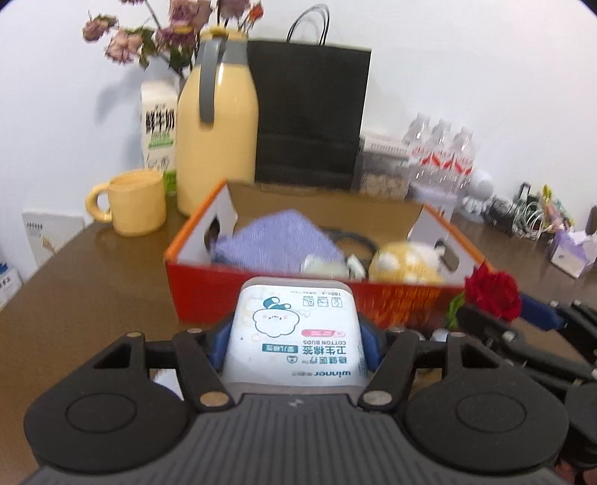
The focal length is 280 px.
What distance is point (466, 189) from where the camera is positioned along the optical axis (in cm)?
61.6

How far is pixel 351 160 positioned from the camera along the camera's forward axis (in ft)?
1.721

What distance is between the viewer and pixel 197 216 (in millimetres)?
284

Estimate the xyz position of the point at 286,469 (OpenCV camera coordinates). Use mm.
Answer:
(-2, 39, 38)

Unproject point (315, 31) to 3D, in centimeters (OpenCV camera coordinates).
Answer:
(4.3, -49.3, 48.9)

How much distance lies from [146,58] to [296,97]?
30.9cm

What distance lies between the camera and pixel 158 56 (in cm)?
40.0

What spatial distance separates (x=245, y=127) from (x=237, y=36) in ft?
0.506

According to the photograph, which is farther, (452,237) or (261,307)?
(452,237)

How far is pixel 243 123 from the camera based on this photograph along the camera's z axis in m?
0.392

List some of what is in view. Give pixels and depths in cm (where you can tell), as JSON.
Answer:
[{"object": "milk carton", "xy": [159, 131], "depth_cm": 45.2}, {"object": "black paper bag", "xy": [310, 112], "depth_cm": 49.1}, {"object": "yellow mug", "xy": [134, 202], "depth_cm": 35.2}, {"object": "yellow thermos jug", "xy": [216, 123], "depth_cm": 36.7}, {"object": "orange-red cardboard box", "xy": [231, 295]}, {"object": "purple cloth", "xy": [276, 243], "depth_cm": 31.1}]

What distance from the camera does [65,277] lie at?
0.267 metres

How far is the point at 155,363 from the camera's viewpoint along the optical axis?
0.085 meters

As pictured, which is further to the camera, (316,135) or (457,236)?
(316,135)

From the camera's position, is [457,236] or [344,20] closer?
[457,236]

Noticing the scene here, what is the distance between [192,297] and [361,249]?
0.264m

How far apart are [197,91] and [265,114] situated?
0.595 feet

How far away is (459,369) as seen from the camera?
0.066 metres
